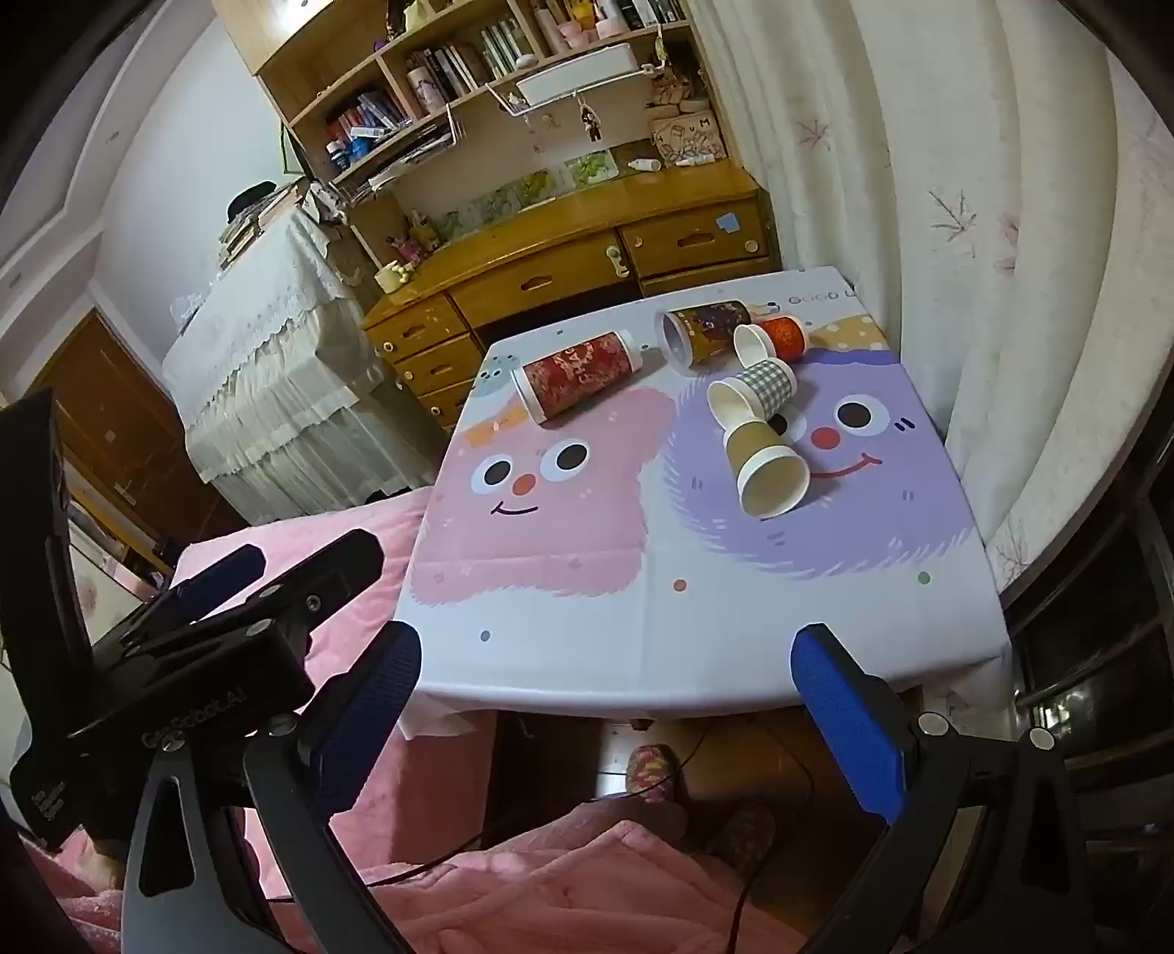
Query: Tell me if the large red cup at x=577, y=372 is wider than 0.037 metres. Write 1 for yes and 0 for no.
Result: 1
